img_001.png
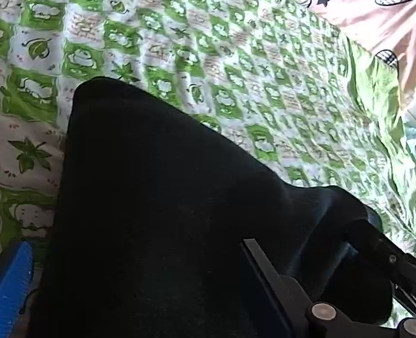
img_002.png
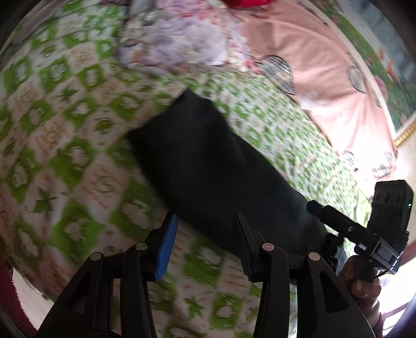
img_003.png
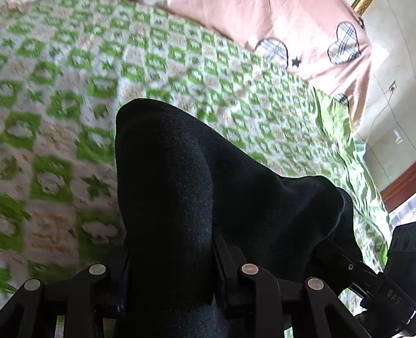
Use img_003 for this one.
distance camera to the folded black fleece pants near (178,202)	4.0in
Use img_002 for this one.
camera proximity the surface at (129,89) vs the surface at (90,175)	The surface at (90,175)
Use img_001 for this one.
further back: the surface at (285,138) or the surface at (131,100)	The surface at (285,138)
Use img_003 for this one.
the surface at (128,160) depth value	4.5in
